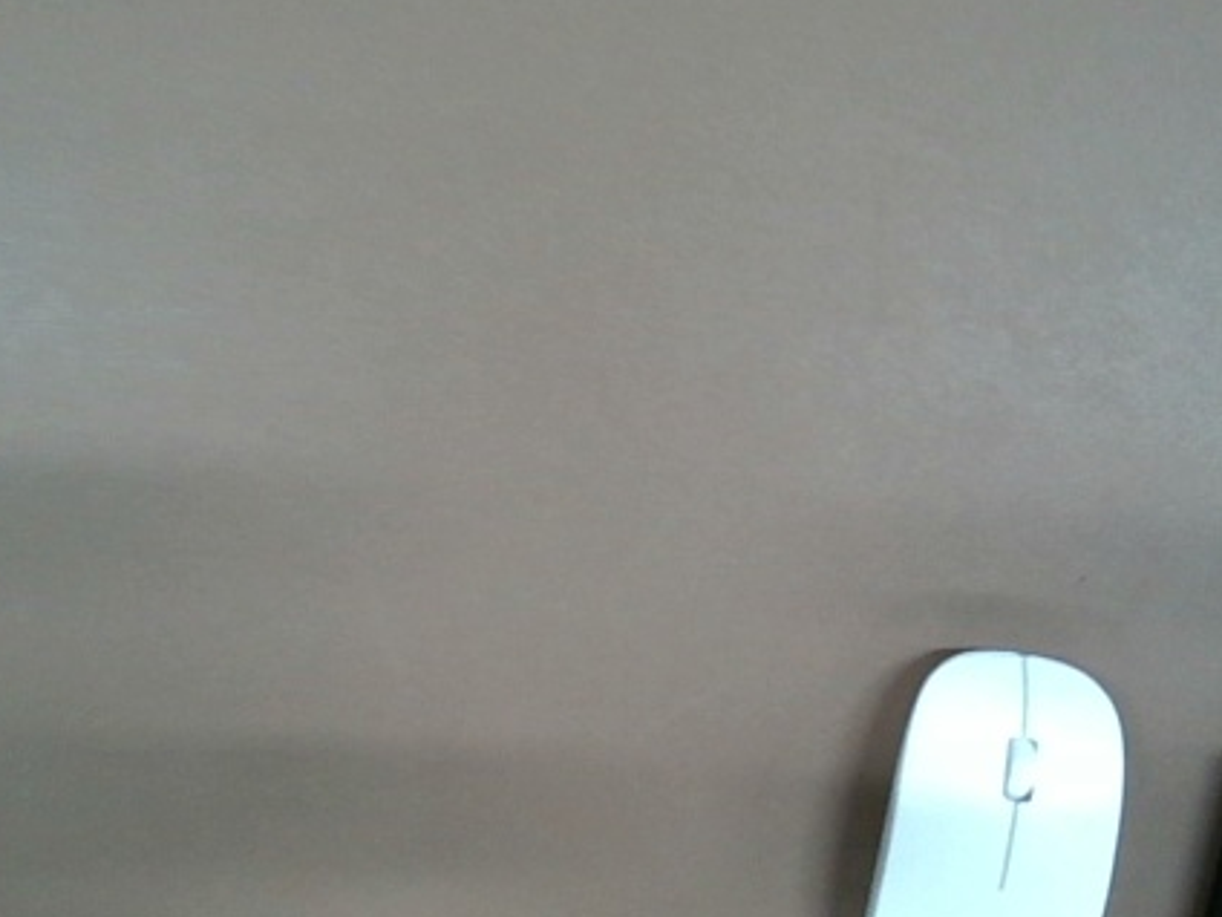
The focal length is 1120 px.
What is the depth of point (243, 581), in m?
0.287
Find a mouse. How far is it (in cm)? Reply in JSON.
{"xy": [998, 840], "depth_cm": 27.6}
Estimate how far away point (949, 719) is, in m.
0.277
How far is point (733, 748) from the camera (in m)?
0.294
